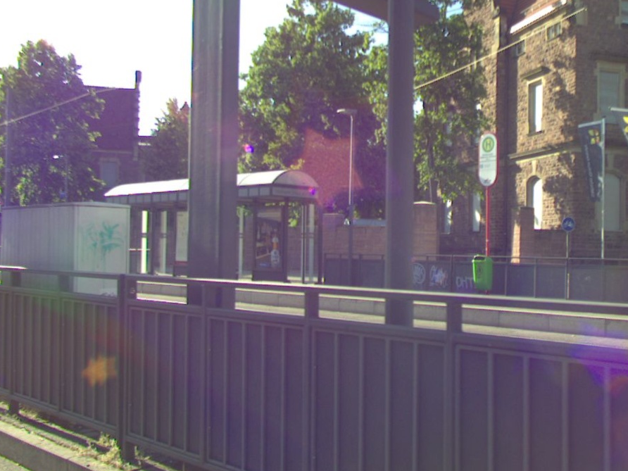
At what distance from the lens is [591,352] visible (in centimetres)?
965

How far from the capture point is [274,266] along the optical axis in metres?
20.2

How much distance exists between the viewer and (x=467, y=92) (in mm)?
33128

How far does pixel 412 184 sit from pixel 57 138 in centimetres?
5311

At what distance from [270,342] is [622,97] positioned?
27.0 m

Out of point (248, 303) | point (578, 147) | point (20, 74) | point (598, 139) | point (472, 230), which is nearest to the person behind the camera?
point (248, 303)

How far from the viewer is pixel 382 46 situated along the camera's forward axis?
2616 mm

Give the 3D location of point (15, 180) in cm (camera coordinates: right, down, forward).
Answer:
(-2138, -385, 5270)

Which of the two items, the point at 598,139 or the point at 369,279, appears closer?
the point at 369,279

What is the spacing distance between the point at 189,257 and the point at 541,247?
29.3 meters

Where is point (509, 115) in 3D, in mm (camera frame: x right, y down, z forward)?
(10488, -6249, 36695)

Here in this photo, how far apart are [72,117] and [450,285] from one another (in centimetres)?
4254

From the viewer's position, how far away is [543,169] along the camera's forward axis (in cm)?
3333

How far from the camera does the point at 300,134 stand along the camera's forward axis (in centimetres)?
5207

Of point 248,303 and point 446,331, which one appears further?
point 248,303

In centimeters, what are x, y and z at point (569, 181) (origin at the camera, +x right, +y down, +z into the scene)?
(1173, -238, 3125)

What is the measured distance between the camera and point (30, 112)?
1992 inches

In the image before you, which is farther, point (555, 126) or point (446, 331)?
point (555, 126)

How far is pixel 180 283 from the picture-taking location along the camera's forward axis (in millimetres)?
3460

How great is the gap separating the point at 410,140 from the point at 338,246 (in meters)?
29.3

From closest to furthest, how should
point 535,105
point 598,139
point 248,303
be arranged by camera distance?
point 248,303, point 598,139, point 535,105

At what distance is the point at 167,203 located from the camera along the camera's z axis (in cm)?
2120

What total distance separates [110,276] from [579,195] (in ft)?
97.5
